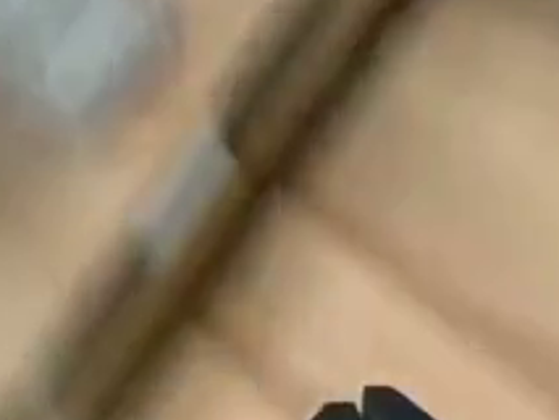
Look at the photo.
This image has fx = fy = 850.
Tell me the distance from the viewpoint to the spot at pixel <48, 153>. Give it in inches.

8.4 inches

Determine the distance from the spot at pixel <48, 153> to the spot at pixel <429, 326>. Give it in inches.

4.1 inches

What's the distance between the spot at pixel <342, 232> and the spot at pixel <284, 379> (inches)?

1.6 inches

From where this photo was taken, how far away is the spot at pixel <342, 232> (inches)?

8.8 inches

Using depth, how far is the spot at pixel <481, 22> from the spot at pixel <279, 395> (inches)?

4.3 inches

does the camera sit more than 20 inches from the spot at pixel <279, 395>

no

